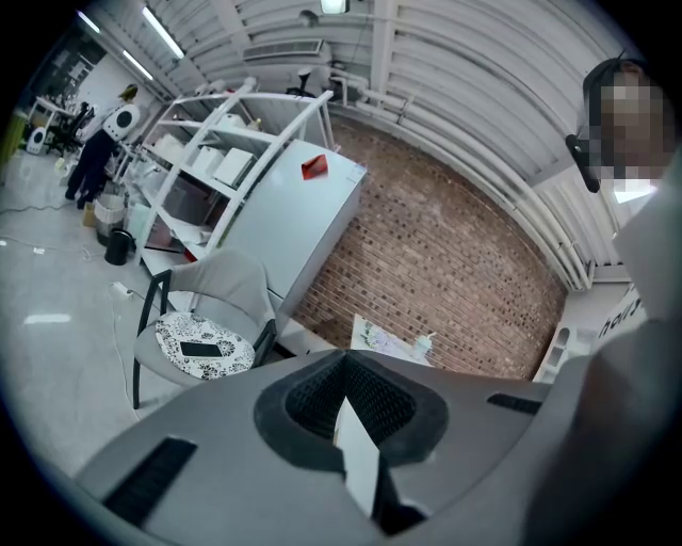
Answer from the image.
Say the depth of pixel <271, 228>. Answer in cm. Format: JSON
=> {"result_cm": 82.9}
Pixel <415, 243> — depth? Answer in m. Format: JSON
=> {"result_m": 1.414}
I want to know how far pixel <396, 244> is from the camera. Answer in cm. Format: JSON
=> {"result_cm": 142.2}
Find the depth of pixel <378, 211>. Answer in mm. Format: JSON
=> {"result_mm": 1443}
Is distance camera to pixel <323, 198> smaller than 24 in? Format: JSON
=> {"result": false}
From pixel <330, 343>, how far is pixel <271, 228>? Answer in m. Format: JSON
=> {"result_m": 1.113}
